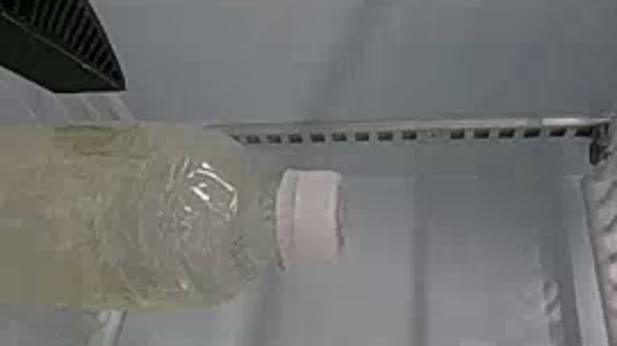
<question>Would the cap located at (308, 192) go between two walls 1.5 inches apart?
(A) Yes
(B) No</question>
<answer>(A)</answer>
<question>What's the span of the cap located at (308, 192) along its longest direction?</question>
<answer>1.0 inches.</answer>
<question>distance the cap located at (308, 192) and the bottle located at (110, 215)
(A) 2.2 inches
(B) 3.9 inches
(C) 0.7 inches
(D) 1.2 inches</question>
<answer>(A)</answer>
